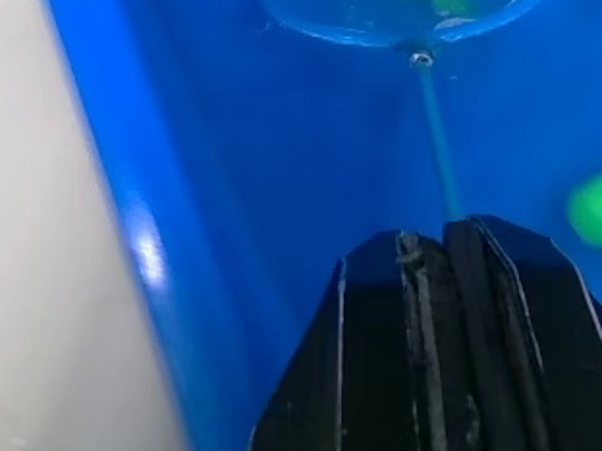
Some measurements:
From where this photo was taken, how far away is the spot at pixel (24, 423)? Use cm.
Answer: 17.7
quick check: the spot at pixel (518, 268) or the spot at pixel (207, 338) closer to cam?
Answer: spot at pixel (518, 268)
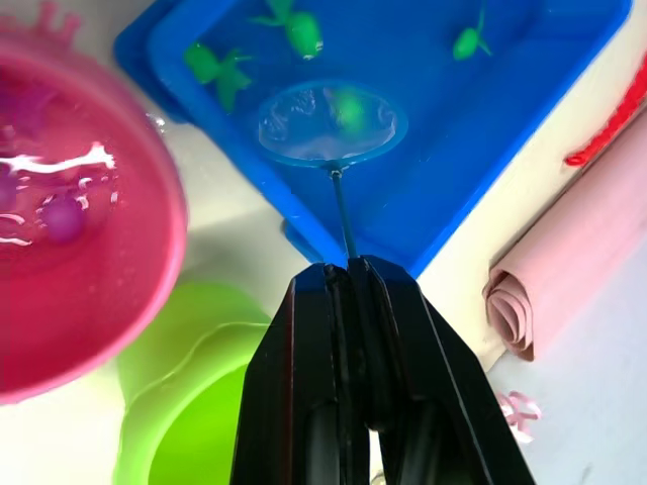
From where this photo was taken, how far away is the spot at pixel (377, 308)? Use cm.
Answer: 7.2
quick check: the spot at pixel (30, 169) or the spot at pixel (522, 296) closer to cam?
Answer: spot at pixel (30, 169)
